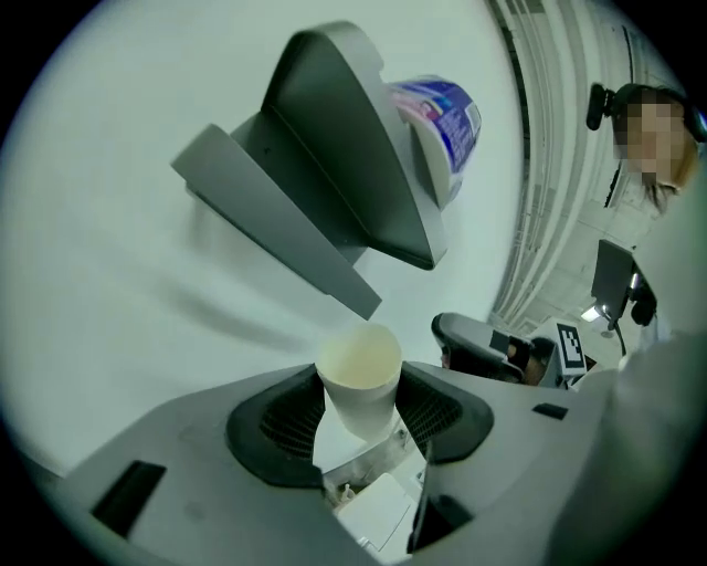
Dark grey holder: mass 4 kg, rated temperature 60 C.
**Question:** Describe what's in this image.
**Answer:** A fisheye view of gripper fingers holding a pale cup near a dark grey angular holder on a white surface, with a purple-and-white container behind it and a person at the right.

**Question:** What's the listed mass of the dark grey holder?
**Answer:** 4 kg

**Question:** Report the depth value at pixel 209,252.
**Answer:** 4.0 inches

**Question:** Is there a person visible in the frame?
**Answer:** Yes, at the right edge.

